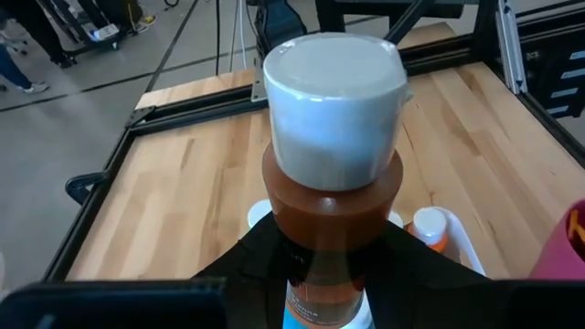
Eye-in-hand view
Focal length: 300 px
the brown white-capped paint bottle at (335,187) or the spot at pixel (132,99) nearer camera:
The brown white-capped paint bottle at (335,187).
the spot at pixel (63,123) or the spot at pixel (97,269) nearer camera:
The spot at pixel (97,269).
the spot at pixel (59,206) or the spot at pixel (97,49) nearer camera:
The spot at pixel (59,206).
the spot at pixel (430,26) or the spot at pixel (488,110) nearer camera:
The spot at pixel (488,110).
the spot at pixel (488,110)–the brown white-capped paint bottle at (335,187) distance:
1.7 ft.
measured distance the spot at pixel (97,269) to the spot at pixel (59,206):
6.2 ft.
distance from the spot at pixel (63,123) to the spot at pixel (132,99):
2.1 ft.
